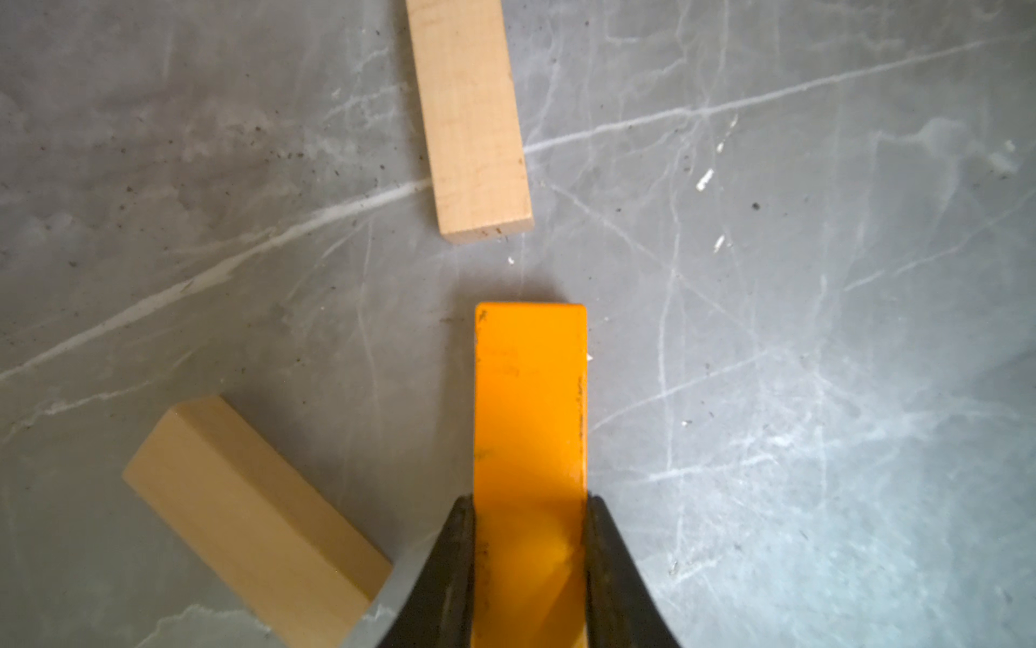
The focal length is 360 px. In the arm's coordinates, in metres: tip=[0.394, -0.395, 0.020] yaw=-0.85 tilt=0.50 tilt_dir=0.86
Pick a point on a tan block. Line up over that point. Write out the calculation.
Tan block: pixel (470, 118)
Going straight down, the gripper lands at: (521, 519)
Offset right in the picture ≈ -0.013 m
Offset up in the picture ≈ 0.096 m
Picture right, in the arm's axes = (cos(yaw), sin(yaw)) = (cos(-0.85), sin(-0.85)) = (0.660, -0.751)
Picture up, in the arm's axes = (-sin(yaw), cos(yaw)) = (0.751, 0.660)
Move = offset right * picture right + offset up * picture up = -0.013 * (0.660, -0.751) + 0.096 * (0.751, 0.660) = (0.064, 0.073) m
Target = tip + move = (0.394, -0.395) + (0.064, 0.073) = (0.458, -0.322) m
Length of the move = sqrt(0.064^2 + 0.073^2) = 0.097 m
Lined up to begin with (within 0.02 m)? 0.097 >= 0.02, so no
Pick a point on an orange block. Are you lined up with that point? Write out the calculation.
Orange block: pixel (529, 405)
Going straight down, the gripper lands at: (521, 519)
Offset right in the picture ≈ 0.003 m
Offset up in the picture ≈ 0.029 m
Picture right, in the arm's axes = (cos(yaw), sin(yaw)) = (cos(-0.85), sin(-0.85)) = (0.660, -0.751)
Picture up, in the arm's axes = (-sin(yaw), cos(yaw)) = (0.751, 0.660)
Move = offset right * picture right + offset up * picture up = 0.003 * (0.660, -0.751) + 0.029 * (0.751, 0.660) = (0.024, 0.017) m
Target = tip + move = (0.394, -0.395) + (0.024, 0.017) = (0.418, -0.378) m
Length of the move = sqrt(0.024^2 + 0.017^2) = 0.029 m
Lined up (within 0.02 m)? 0.029 >= 0.02, so no
